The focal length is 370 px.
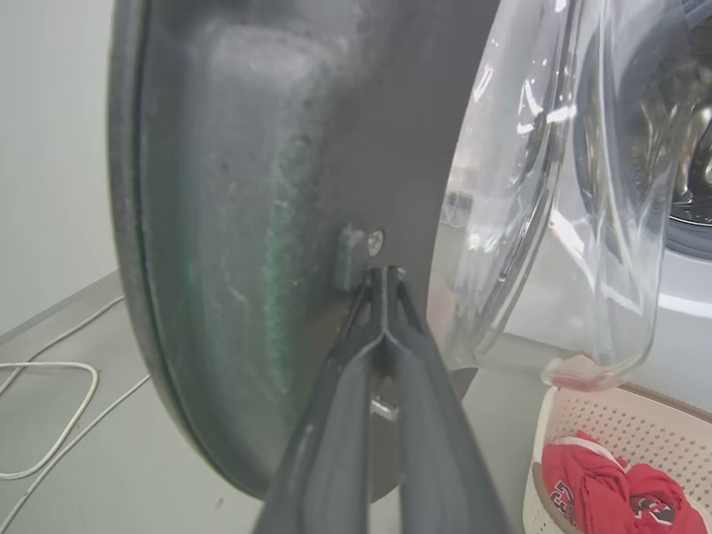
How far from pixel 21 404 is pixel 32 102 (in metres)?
0.537

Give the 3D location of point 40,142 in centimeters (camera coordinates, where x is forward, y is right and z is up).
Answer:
(67.5, -56.0, 22.1)

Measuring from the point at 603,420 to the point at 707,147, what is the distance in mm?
593

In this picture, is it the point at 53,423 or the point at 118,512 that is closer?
the point at 118,512

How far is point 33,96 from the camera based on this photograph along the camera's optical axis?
2.084 ft

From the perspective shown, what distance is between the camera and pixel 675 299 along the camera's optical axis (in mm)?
473

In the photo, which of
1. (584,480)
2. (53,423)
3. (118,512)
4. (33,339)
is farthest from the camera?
(33,339)

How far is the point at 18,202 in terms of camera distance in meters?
0.706

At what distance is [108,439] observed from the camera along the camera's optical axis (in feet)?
2.067

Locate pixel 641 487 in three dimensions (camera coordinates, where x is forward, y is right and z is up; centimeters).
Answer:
(44.5, 37.8, -29.6)

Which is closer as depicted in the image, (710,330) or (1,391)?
(710,330)

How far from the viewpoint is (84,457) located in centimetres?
60.8

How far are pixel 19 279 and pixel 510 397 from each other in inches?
38.76

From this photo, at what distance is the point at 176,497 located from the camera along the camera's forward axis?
0.550m

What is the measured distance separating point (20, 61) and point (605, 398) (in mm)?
1051

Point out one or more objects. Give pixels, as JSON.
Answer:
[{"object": "door", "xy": [254, 186]}]

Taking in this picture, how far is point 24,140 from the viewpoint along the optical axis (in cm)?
66.3

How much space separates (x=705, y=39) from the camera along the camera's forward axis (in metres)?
0.554
